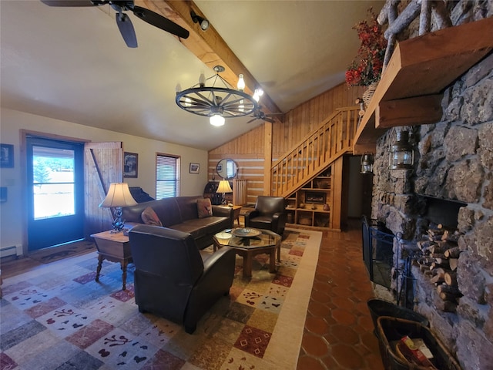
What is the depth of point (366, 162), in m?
3.29
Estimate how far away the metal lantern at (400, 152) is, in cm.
177.4
